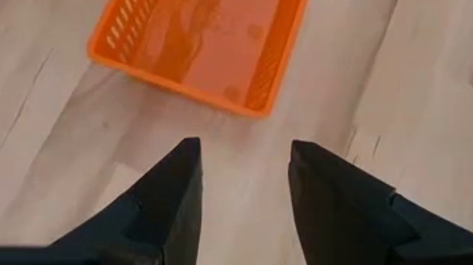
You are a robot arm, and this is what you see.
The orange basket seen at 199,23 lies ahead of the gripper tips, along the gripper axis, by 22 centimeters.
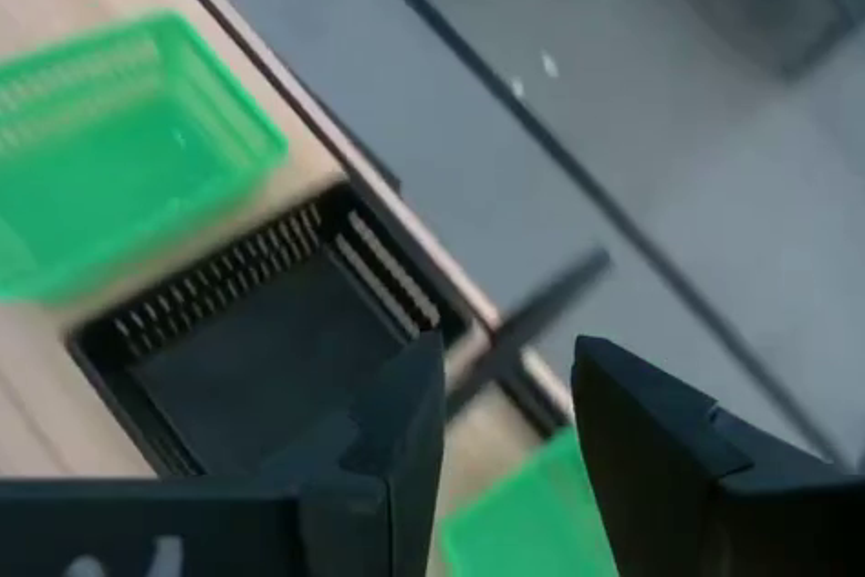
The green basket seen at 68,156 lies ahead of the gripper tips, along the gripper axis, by 24 centimeters.
